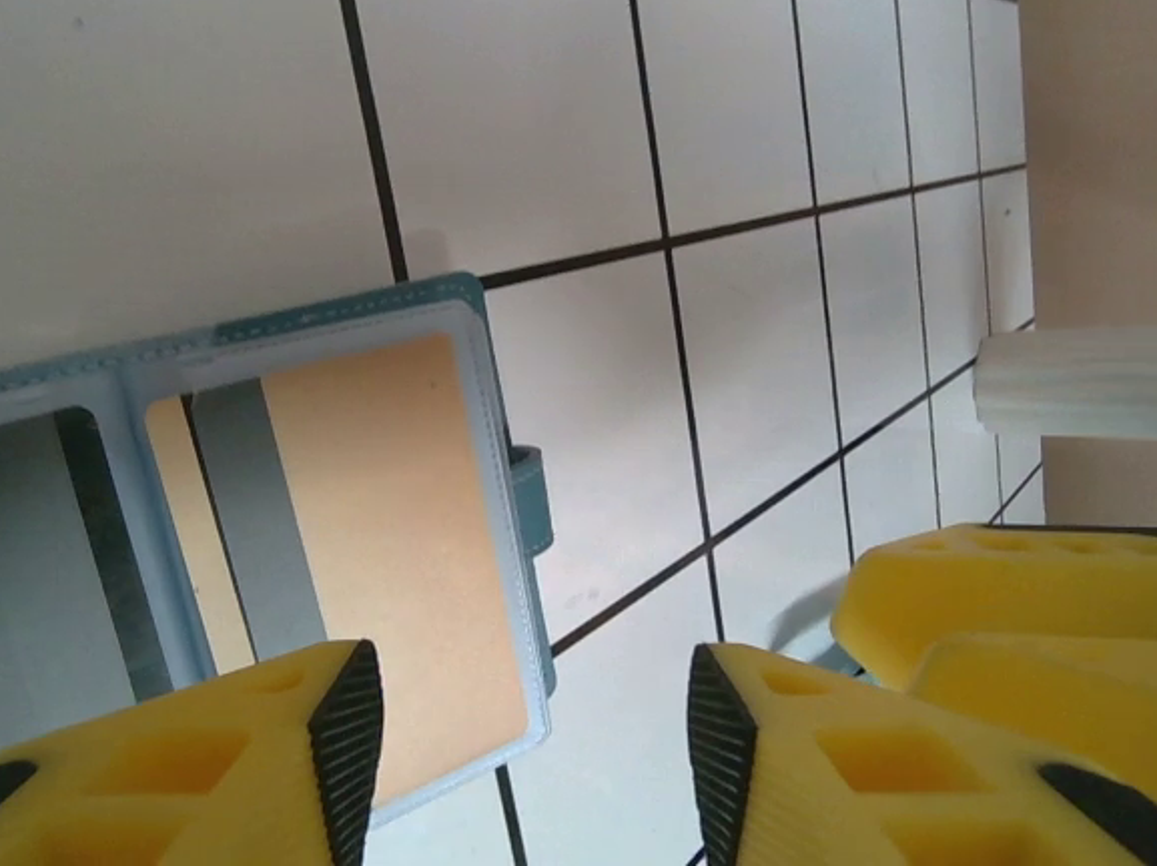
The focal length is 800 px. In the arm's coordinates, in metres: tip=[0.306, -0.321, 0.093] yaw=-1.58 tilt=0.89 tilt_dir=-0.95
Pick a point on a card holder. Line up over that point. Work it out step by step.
Card holder: pixel (323, 484)
Going straight down, the gripper lands at: (279, 589)
Gap right in the picture ≈ 0.006 m
Gap up in the picture ≈ 0.018 m
Picture right, in the arm's axes = (cos(yaw), sin(yaw)) = (cos(-1.58), sin(-1.58)) = (-0.009, -1.000)
Picture up, in the arm's axes = (-sin(yaw), cos(yaw)) = (1.000, -0.009)
Move = gap right · picture right + gap up · picture up = 0.006 · (-0.009, -1.000) + 0.018 · (1.000, -0.009) = (0.018, -0.006) m
Goal = tip + move = (0.306, -0.321) + (0.018, -0.006) = (0.324, -0.327) m
Distance to move = √(0.018² + (-0.006)²) = 0.019 m
Lined up before the move (within 0.02 m)? 0.019 < 0.02, so yes
